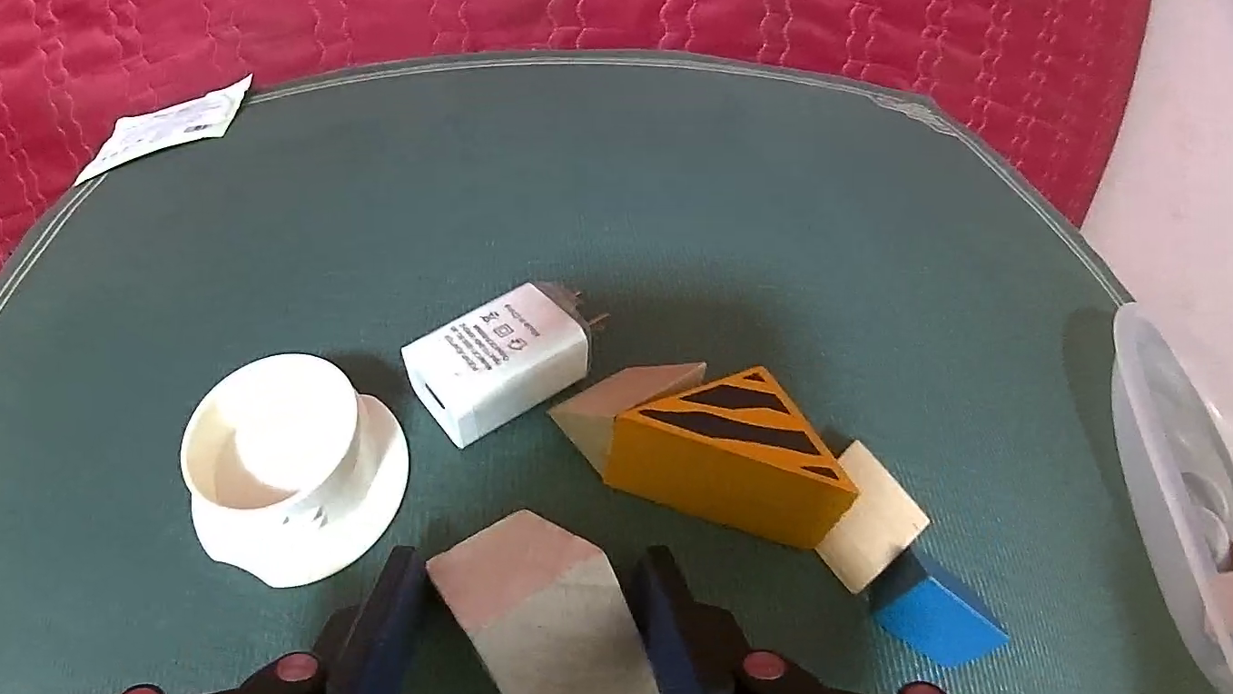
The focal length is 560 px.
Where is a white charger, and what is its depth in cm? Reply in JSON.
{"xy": [513, 351], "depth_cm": 14.4}
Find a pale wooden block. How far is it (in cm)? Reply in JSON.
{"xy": [882, 522], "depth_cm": 11.9}
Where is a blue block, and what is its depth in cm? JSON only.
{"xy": [922, 605], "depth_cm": 10.2}
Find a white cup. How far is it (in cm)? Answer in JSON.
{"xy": [271, 441], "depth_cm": 12.8}
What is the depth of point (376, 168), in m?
0.256
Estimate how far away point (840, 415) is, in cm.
15.7
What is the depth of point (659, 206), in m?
0.228
